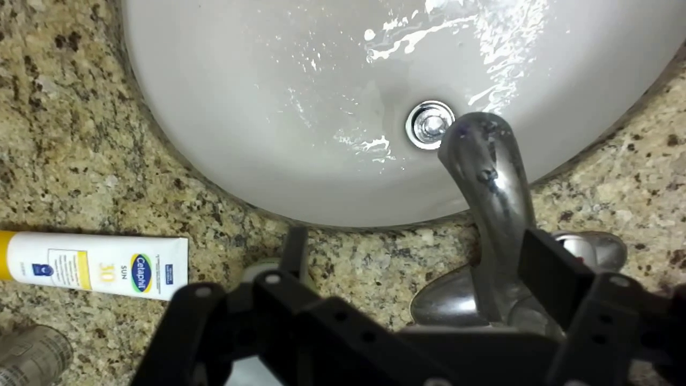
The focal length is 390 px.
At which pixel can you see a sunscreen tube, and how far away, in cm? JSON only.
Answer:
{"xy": [110, 265], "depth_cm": 30.8}

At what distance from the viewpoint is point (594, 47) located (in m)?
0.256

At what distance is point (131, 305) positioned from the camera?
1.092 ft

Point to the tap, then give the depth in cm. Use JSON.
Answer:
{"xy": [496, 193], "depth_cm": 21.0}

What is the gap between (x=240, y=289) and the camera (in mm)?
119

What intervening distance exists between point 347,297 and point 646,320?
8.62 inches

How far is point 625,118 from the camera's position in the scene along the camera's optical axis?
0.260 meters

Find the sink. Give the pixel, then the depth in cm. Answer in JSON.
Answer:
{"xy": [241, 108], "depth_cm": 29.3}

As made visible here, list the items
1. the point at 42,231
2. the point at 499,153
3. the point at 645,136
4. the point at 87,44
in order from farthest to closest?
the point at 42,231, the point at 87,44, the point at 645,136, the point at 499,153

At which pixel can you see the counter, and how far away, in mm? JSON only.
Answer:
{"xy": [91, 177], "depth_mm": 306}

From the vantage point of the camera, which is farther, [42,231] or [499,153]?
[42,231]

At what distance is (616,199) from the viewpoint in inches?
10.61

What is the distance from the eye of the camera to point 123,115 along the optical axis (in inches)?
11.45

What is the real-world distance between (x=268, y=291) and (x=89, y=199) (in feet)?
0.893

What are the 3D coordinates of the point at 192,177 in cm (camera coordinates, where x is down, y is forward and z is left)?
(-1.3, 29.8, 11.4)

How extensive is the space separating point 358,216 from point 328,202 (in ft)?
0.083

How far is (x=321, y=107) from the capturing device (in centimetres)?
28.8

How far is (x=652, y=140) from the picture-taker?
0.258 metres

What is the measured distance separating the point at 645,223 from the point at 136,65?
1.249 feet

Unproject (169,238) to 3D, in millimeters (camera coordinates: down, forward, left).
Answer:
(34, 309, 136)

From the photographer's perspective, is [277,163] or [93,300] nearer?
[277,163]
